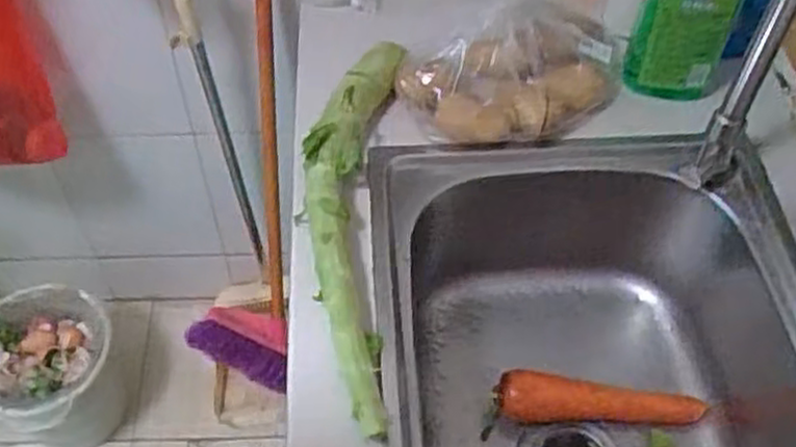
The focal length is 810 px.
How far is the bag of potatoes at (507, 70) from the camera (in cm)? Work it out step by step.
Edge pixels: (426, 129), (612, 36)
Actual size ~ 23.1 cm
Size in pixels = sqrt((612 - 426)**2 + (129 - 36)**2) = 208 px
Depth = focal length * actual size / size in pixels = 810 * 23.1 / 208 = 90.0 cm
